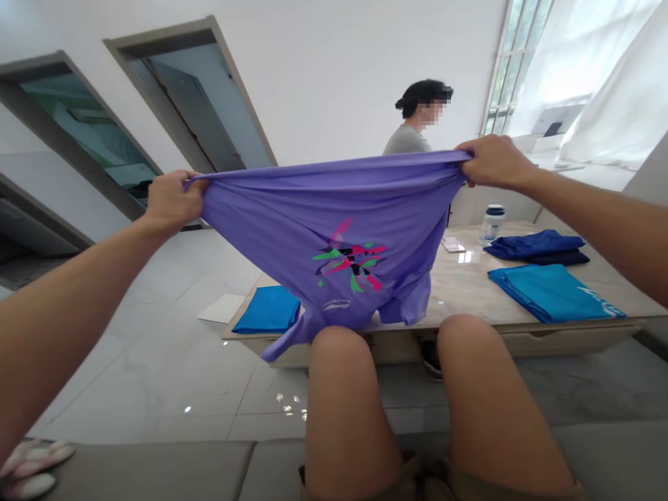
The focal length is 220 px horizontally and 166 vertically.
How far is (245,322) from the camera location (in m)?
0.723

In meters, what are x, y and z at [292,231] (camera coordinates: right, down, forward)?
(-0.077, -0.049, 0.415)

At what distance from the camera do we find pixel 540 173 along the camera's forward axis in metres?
0.230

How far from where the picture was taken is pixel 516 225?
95.8cm

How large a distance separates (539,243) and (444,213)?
2.128ft

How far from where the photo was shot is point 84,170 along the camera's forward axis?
2.697 meters

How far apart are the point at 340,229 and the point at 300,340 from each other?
1.189 ft

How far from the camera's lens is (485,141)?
11.36 inches

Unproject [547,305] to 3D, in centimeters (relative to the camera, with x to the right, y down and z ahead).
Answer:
(57.8, 19.6, 53.9)

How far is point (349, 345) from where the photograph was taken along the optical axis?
0.399 meters

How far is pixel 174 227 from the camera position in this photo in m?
0.321

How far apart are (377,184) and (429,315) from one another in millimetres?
550

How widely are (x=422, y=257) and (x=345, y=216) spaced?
0.241 metres

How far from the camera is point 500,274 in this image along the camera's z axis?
2.265ft

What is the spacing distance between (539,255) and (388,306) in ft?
2.046

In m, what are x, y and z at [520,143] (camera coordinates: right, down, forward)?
(1.522, -1.158, 1.654)

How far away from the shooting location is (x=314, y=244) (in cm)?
44.8
